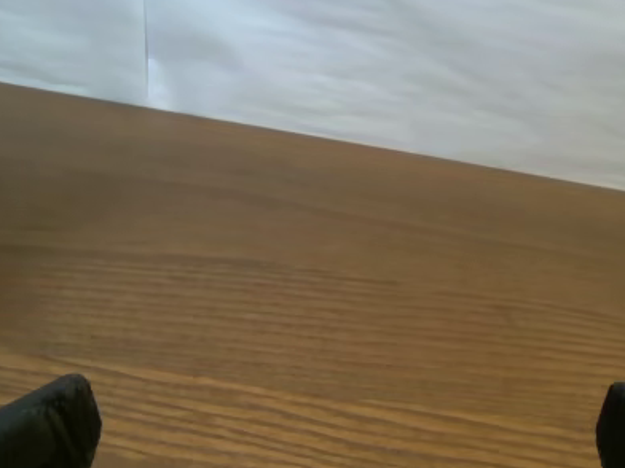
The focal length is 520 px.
Out of the white wall located at 474,53 and pixel 558,446, closest to the camera is pixel 558,446.
The scene depth at pixel 496,456 is 283 millimeters.
The scene depth at pixel 225,430 is 277 millimeters.
The estimated distance from pixel 53,241 to the white wall located at 474,53 is 444 millimeters.
From where the picture was taken, pixel 485,438 is about 293 millimeters away.
From the camera, pixel 147,443 is more distant than pixel 605,436 by 176 millimeters.
